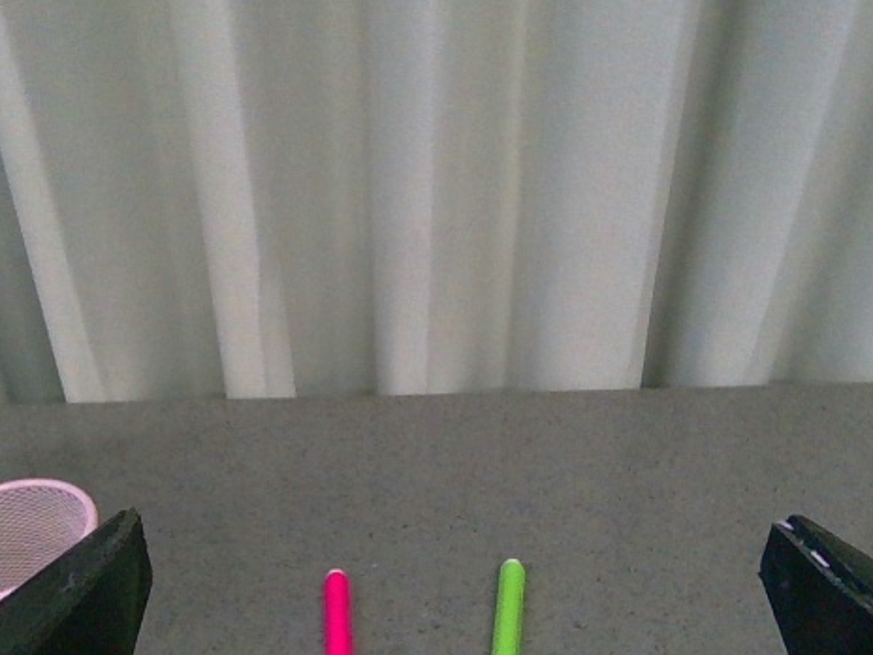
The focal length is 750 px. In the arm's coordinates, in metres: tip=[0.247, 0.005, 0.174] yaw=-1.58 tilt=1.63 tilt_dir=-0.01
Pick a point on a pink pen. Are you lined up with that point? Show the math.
Pink pen: at (339, 652)
Spot straight below the gripper: below the picture
Gap right in the picture ≈ -0.042 m
Gap up in the picture ≈ 0.225 m
Picture right, in the arm's axes = (cos(yaw), sin(yaw)) = (cos(-1.58), sin(-1.58)) = (-0.009, -1.000)
Picture up, in the arm's axes = (-sin(yaw), cos(yaw)) = (1.000, -0.009)
Move = gap right × picture right + gap up × picture up = -0.042 × (-0.009, -1.000) + 0.225 × (1.000, -0.009) = (0.225, 0.040) m
New position = tip + move = (0.247, 0.005) + (0.225, 0.040) = (0.472, 0.045) m
Length of the move = √(0.225² + 0.040²) = 0.229 m
Lined up (within 0.02 m)? 0.229 ≥ 0.02, so no
